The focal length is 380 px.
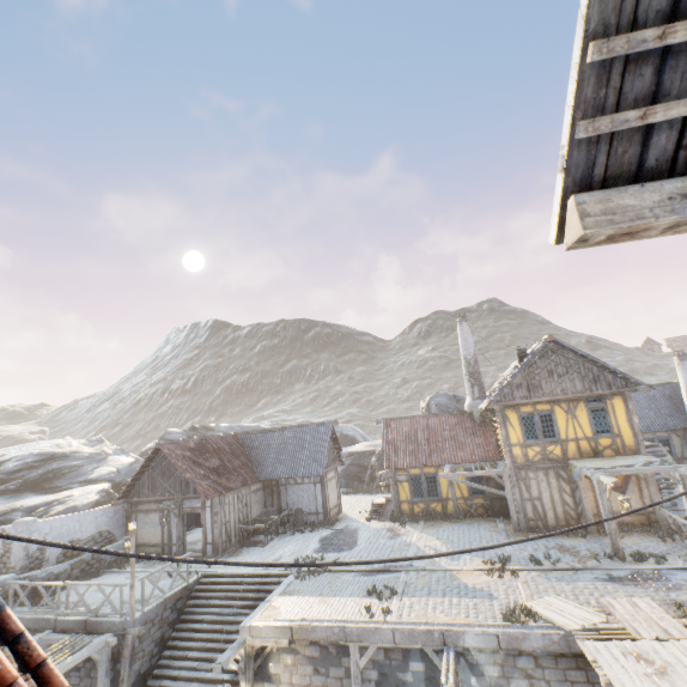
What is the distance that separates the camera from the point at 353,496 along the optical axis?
1240 inches

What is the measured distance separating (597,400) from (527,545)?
7426 mm

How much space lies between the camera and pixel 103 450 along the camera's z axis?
35127mm

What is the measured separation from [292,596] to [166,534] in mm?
9964

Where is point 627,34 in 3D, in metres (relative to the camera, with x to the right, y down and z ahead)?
(1.38, -1.50, 1.84)

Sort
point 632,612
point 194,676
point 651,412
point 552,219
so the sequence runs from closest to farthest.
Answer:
point 552,219, point 632,612, point 194,676, point 651,412

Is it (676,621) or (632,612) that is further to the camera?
(632,612)

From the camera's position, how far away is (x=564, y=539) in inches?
672

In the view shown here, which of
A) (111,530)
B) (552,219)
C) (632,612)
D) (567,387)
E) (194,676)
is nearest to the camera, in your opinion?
(552,219)

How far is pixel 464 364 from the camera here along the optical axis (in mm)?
25032

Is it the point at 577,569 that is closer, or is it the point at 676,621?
the point at 676,621

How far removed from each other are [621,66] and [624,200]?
26.4 inches

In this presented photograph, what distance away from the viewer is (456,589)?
1350 centimetres

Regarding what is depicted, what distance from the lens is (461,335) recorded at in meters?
25.4

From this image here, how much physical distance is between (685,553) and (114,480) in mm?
34622

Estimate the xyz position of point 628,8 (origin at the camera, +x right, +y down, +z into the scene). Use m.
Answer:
(1.37, -1.61, 1.82)

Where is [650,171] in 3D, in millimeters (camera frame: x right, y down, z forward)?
(1761, -987, 2198)

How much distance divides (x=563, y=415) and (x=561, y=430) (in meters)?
0.68

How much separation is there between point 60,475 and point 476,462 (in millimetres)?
31649

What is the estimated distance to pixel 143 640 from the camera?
1423 cm

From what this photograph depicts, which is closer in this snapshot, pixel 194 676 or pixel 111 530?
pixel 194 676

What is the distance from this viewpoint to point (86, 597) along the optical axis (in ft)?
53.6

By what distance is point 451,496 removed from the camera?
2208 centimetres
